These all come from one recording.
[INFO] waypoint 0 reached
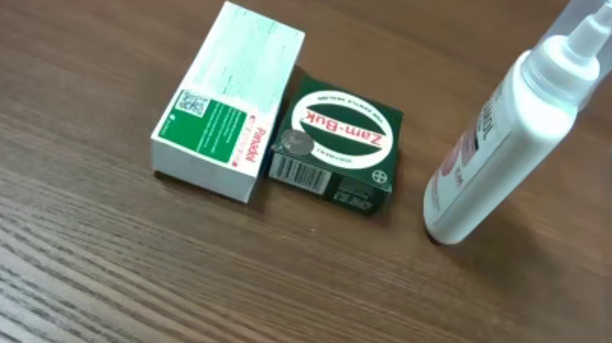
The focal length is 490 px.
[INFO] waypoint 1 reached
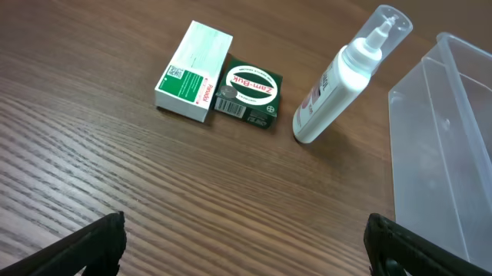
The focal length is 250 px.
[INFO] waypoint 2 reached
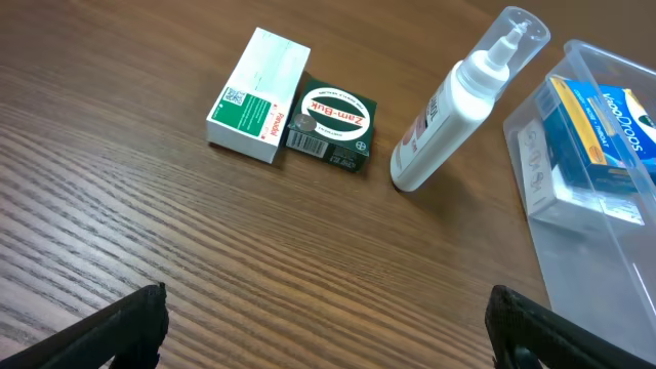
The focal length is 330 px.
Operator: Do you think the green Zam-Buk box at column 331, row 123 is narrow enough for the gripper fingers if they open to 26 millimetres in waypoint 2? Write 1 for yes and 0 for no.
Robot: 0
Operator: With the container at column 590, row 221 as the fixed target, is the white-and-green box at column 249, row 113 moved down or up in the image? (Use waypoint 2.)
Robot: down
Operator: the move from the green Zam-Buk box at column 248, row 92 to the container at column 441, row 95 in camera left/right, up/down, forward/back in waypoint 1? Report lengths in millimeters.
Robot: right by 202 millimetres / down by 2 millimetres / forward by 2 millimetres
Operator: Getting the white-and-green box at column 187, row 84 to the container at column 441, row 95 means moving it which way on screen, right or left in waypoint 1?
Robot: right
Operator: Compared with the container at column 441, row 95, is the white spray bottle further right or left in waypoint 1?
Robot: left
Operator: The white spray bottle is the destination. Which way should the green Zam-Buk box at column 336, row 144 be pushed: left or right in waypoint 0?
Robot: right
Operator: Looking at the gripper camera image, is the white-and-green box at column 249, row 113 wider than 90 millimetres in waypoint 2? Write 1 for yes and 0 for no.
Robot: 0
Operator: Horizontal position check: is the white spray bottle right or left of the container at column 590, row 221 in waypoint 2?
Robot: left
